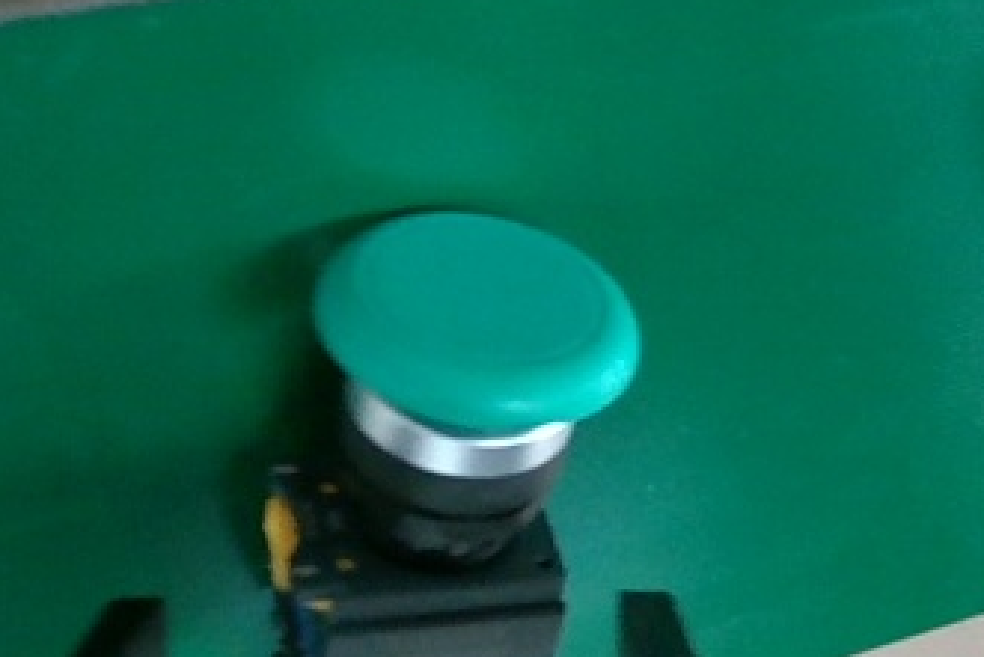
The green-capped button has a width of 39 mm.
